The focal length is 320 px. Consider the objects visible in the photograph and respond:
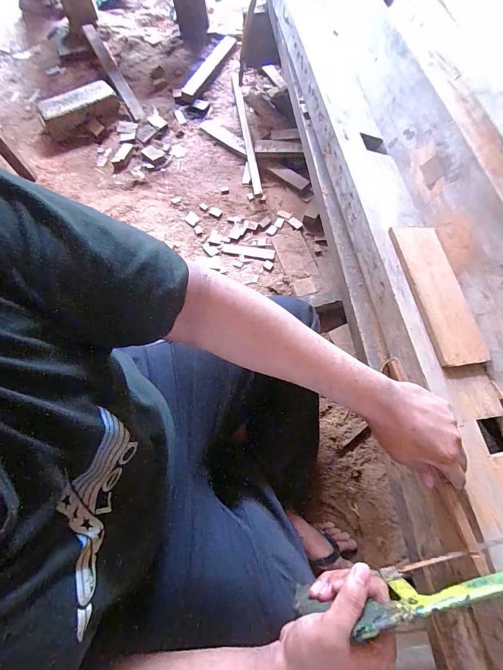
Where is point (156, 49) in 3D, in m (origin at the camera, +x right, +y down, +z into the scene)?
(-0.425, -1.279, 1.449)

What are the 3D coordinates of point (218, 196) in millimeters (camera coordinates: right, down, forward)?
(-112, -467, 1091)

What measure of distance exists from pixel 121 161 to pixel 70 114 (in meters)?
0.241

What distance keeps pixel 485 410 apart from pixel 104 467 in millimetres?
515

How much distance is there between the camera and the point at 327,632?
0.261 m

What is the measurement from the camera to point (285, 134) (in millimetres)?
1090

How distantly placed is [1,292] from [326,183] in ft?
2.108

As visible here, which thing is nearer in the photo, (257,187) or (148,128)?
(257,187)

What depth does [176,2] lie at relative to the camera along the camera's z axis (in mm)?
1564

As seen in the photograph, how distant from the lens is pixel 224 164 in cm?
113.4

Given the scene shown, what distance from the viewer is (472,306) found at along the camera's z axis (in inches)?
21.77

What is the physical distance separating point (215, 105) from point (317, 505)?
1401mm

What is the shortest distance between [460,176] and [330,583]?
2.207 feet

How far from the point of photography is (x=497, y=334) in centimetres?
52.3

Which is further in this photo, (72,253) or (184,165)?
(184,165)

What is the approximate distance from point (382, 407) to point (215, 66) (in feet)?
5.488

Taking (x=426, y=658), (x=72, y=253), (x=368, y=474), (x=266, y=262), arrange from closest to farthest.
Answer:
(x=72, y=253), (x=426, y=658), (x=368, y=474), (x=266, y=262)

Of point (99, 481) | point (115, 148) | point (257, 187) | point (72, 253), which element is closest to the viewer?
point (72, 253)

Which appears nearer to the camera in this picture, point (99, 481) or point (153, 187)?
point (99, 481)

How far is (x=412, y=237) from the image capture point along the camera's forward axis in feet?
1.891

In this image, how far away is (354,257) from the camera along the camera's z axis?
609 millimetres

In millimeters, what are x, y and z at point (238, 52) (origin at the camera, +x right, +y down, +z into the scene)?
(-53, -1128, 1291)

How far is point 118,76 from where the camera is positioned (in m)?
1.293
